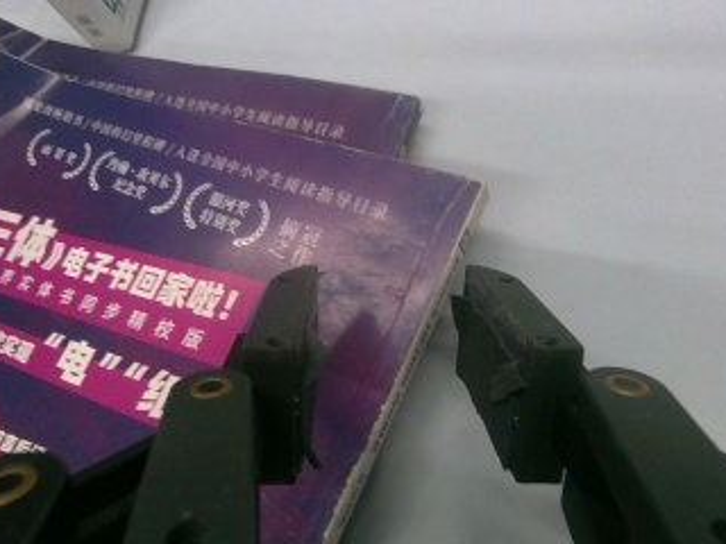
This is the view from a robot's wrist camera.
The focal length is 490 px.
**Question:** which one closer to camera, pixel [264, 409] or pixel [318, 166]?
**Answer:** Pixel [264, 409], I think.

**Question:** nearer the camera? pixel [593, 53] or pixel [209, 415]
**Answer:** Pixel [209, 415] is nearer.

**Question:** What's the distance between pixel [318, 166] and pixel [264, 409]?
**Answer:** I'd say 6.8 centimetres.

**Question:** Quick check: how far is pixel [209, 415] from pixel [559, 375]?
**Answer:** That's roughly 4.8 centimetres.

